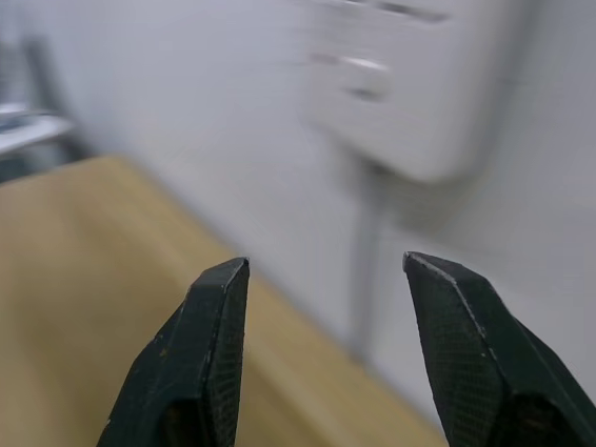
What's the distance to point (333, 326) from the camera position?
13.1 in
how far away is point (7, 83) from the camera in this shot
33.0 in
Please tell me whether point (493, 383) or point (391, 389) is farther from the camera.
point (391, 389)
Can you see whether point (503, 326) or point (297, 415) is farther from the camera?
point (297, 415)
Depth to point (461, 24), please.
5.2 in
